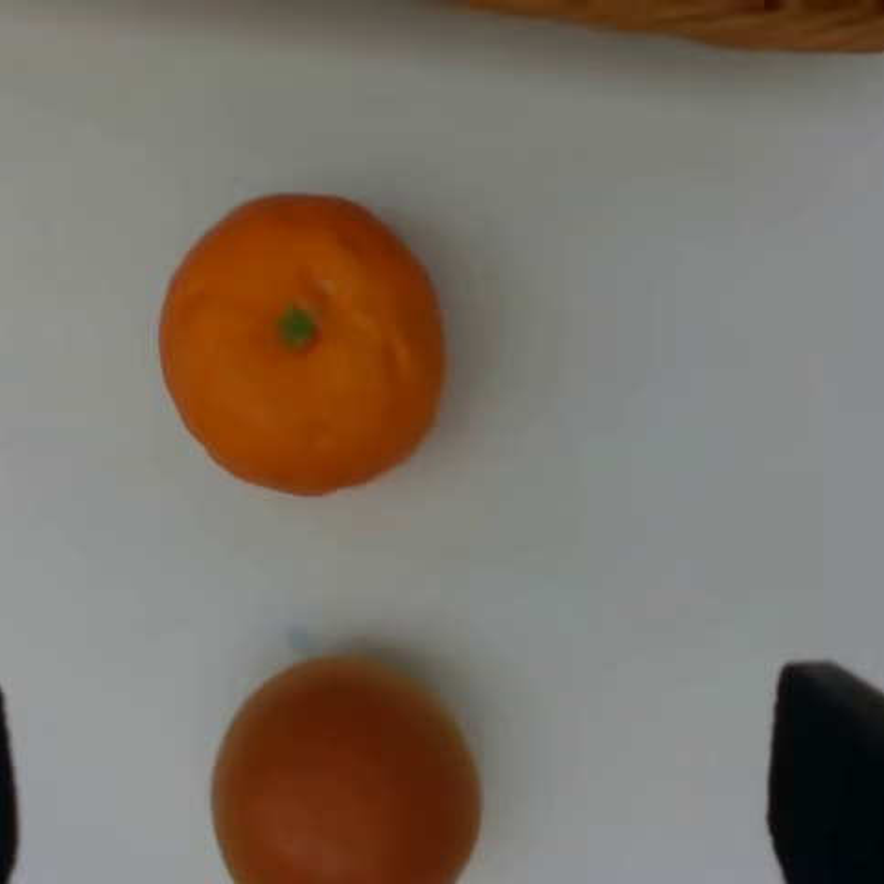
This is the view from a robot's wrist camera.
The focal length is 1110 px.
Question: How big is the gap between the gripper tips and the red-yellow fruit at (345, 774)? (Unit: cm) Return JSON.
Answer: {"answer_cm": 14.6}

